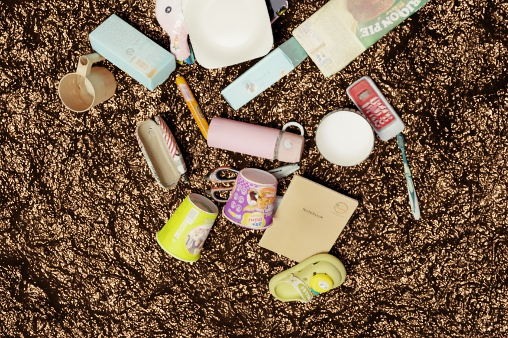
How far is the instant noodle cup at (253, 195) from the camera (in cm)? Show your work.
Opposite edges: (266, 171), (242, 226)
True span across the line of sight ≈ 12.7 cm
Span in the image = √((266 − 242)² + (226 − 171)²) = 60 px
Focal length ≈ 540 px
Distance from the camera = focal length × true span / span in the image = 540 × 12.7 / 60 = 114.3 cm
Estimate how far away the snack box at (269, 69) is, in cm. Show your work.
Opposite edges: (227, 102), (301, 46)
True span across the line of sight ≈ 18.3 cm
Span in the image = √((301 − 227)² + (102 − 46)²) = 93 px
Distance from the camera = focal length × true span / span in the image = 540 × 18.3 / 93 = 106.3 cm
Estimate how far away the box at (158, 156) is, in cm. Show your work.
Opposite edges: (145, 120), (175, 186)
True span across the line of sight ≈ 16.1 cm
Span in the image = √((175 − 145)² + (186 − 120)²) = 72 px
Distance from the camera = focal length × true span / span in the image = 540 × 16.1 / 72 = 120.8 cm
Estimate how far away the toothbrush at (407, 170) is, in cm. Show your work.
Opposite edges: (398, 133), (417, 219)
True span across the line of sight ≈ 18.0 cm
Span in the image = √((417 − 398)² + (219 − 133)²) = 88 px
Distance from the camera = focal length × true span / span in the image = 540 × 18.0 / 88 = 110.5 cm
